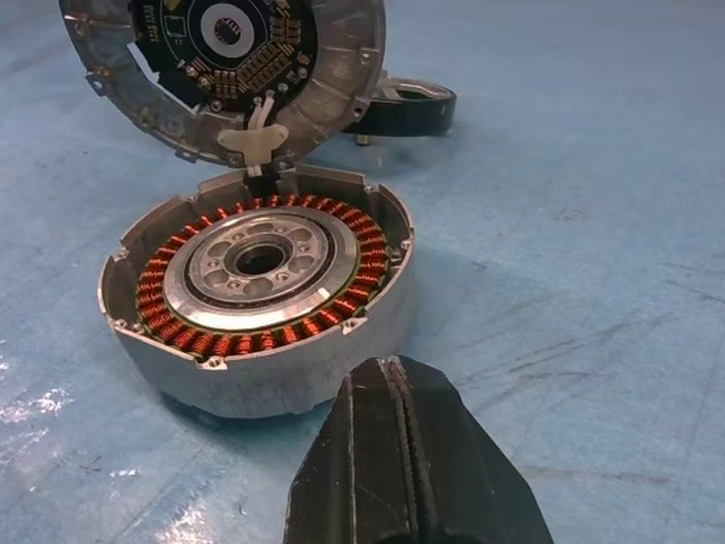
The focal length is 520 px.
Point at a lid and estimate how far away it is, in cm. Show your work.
Position in the image: (241, 84)
Opposite edges: (93, 87), (374, 87)
Apparent span = 374 − 93 = 281 px
Physical span ≈ 9.2 cm
Distance = focal length × physical span / apparent span = 520 × 9.2 / 281 = 17.0 cm
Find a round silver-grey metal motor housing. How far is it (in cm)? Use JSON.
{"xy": [286, 380], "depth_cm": 13.5}
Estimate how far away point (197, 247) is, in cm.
17.5
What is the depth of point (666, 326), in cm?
16.2
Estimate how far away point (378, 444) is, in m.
0.072
